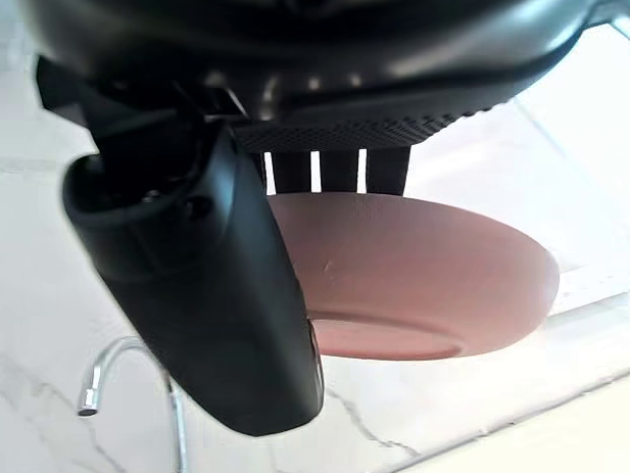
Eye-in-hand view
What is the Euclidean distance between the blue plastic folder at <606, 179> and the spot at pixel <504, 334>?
I don't see the blue plastic folder anywhere in the frame.
Find the pink plate. Give the pixel, then the depth in m.
<420, 276>, 0.094 metres
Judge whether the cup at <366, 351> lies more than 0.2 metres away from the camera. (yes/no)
I don't see any cup in this image.
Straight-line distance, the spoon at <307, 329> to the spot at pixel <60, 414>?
There isn't a spoon in this view.
